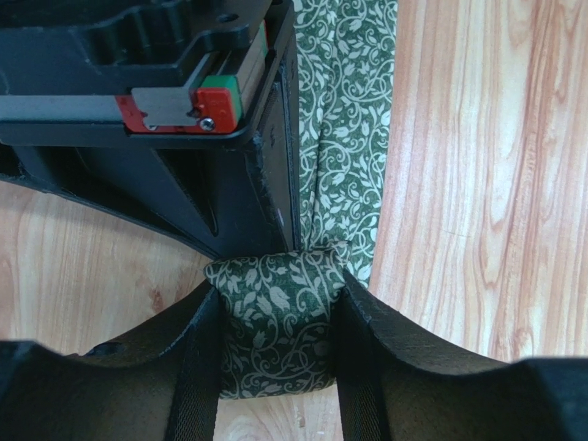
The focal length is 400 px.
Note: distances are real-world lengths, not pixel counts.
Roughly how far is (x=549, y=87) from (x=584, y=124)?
22 mm

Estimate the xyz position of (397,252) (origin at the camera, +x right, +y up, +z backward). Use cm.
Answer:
(4.2, -1.3, -16.1)

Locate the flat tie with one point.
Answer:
[350,119]

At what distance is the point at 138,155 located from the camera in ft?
0.32

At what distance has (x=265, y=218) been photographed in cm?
10.8

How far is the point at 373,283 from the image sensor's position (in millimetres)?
160

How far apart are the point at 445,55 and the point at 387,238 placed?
3.10 inches

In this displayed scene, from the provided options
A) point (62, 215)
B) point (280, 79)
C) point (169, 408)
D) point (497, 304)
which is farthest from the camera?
point (497, 304)

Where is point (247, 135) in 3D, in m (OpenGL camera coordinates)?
(-0.008, 0.015, -0.072)

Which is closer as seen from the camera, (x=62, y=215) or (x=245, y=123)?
(x=245, y=123)

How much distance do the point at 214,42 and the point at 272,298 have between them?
0.238 ft

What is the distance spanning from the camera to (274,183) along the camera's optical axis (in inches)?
3.79

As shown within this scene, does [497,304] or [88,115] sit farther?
[497,304]

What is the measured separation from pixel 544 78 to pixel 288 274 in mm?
141

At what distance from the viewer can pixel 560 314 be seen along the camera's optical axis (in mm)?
170

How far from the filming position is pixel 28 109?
70mm

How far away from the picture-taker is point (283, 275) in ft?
0.38

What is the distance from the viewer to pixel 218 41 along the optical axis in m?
0.07
